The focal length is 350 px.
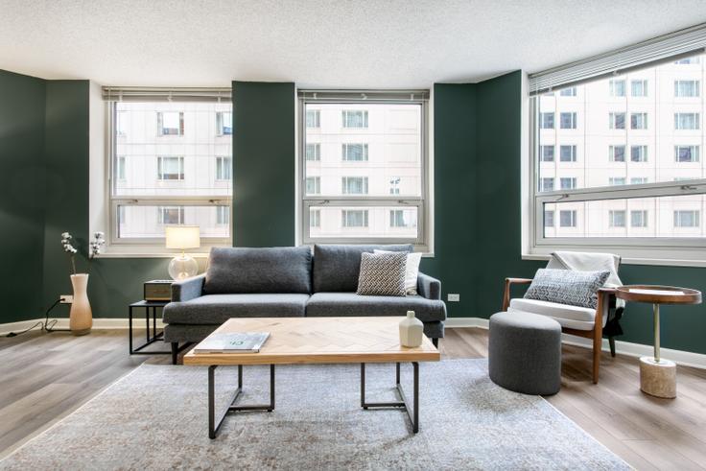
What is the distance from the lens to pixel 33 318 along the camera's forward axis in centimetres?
374

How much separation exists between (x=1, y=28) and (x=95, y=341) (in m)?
2.80

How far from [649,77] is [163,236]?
5.16 metres

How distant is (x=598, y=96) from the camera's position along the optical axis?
3.40 meters

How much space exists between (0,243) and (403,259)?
4.11 metres

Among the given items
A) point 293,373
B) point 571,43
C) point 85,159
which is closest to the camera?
point 293,373

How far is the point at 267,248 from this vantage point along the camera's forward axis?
11.6 feet

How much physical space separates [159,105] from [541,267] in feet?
15.1

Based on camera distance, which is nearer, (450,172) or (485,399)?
(485,399)

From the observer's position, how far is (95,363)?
9.19 ft

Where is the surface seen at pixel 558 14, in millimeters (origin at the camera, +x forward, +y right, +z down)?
(2717, 1596, -1711)

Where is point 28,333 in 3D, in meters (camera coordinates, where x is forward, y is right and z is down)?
(3.61, -3.35, 1.01)

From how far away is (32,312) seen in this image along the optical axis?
12.3ft

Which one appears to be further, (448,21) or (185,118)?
(185,118)

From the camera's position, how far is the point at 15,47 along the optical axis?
3.17m

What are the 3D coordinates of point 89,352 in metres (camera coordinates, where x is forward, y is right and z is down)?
(3.05, -2.29, 1.02)

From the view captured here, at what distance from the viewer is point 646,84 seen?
3.16 m

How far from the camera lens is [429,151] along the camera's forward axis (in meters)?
4.12

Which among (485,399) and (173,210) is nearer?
(485,399)

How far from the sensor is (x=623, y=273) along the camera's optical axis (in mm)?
3107

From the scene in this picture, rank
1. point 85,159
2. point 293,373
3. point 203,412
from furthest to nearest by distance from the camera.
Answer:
point 85,159, point 293,373, point 203,412

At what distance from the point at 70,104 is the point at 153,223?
5.02 feet

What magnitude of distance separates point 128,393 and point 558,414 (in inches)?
102
